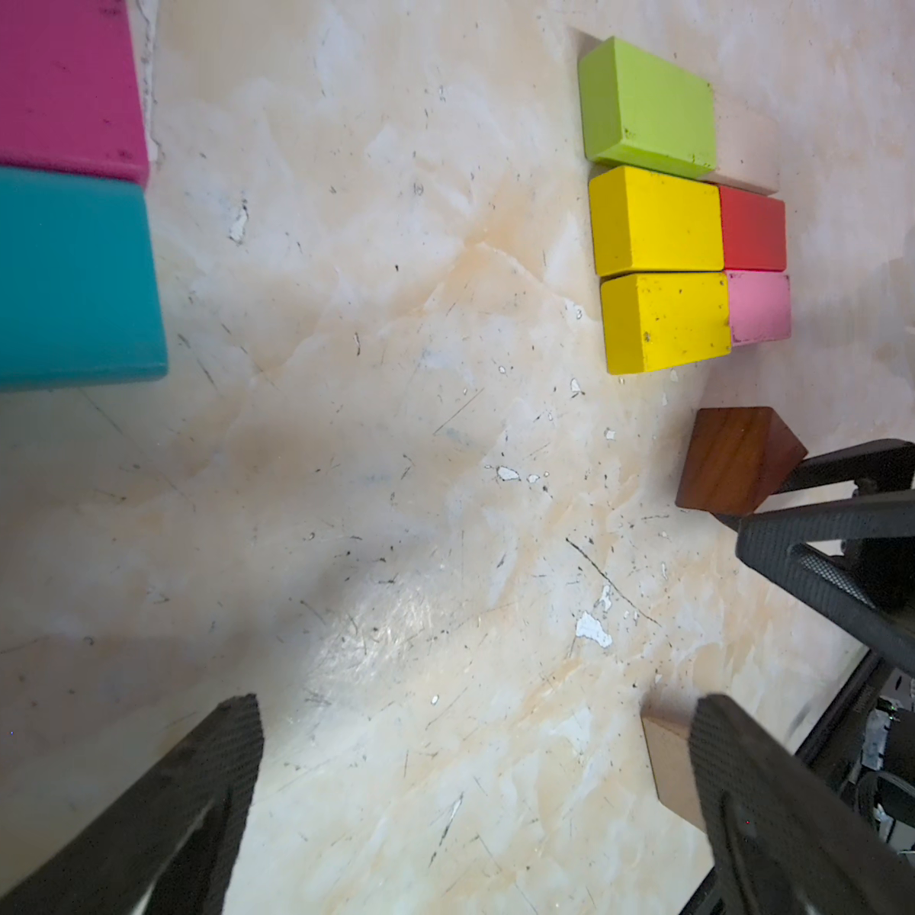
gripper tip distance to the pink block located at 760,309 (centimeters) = 20
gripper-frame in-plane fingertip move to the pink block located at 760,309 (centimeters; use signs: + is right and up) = [12, 4]
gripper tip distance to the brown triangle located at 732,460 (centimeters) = 15
